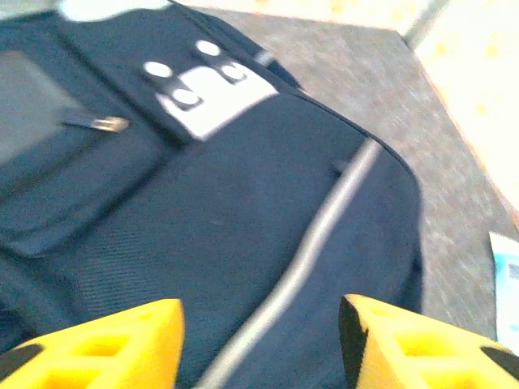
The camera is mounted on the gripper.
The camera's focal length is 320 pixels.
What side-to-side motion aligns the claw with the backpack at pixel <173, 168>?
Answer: left: 6.1 centimeters
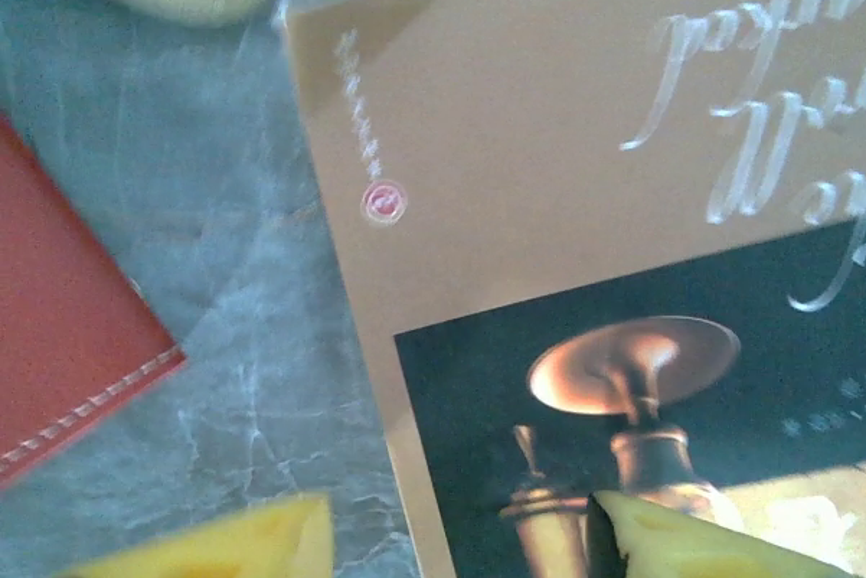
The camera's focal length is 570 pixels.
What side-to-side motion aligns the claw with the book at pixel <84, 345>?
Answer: left: 6.4 centimeters
